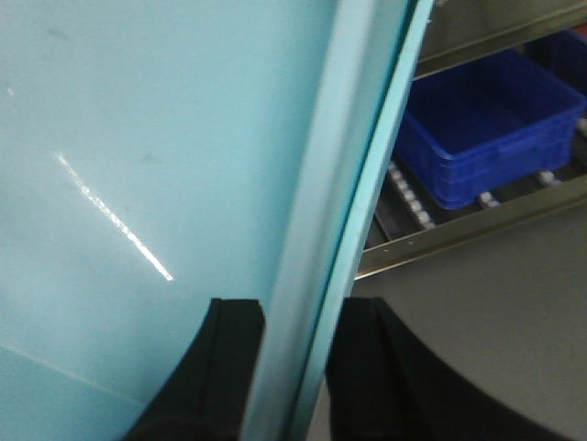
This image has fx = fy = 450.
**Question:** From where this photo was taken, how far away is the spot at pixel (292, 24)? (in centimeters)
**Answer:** Depth: 17.0 centimeters.

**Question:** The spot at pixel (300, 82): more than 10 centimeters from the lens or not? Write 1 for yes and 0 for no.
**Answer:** 1

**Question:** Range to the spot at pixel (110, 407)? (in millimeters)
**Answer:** It's roughly 217 millimeters from the lens.

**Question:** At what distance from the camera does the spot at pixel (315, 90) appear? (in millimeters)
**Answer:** Roughly 168 millimeters.

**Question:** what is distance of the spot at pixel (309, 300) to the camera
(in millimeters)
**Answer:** 98 millimeters or so.

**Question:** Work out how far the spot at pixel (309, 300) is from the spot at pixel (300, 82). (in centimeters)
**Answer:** 10.0 centimeters or so.

